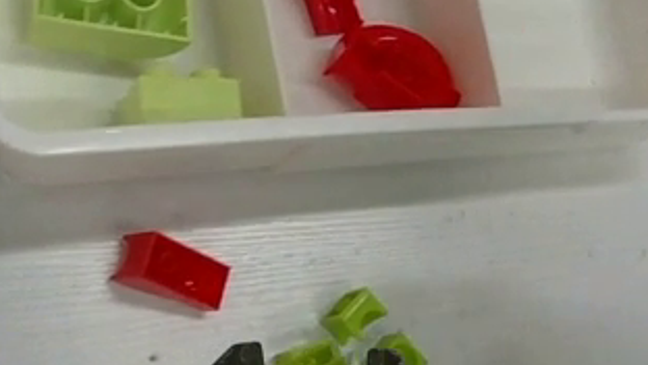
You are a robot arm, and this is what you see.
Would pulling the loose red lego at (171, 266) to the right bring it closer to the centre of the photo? Yes
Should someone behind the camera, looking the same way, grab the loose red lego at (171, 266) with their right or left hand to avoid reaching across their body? Left
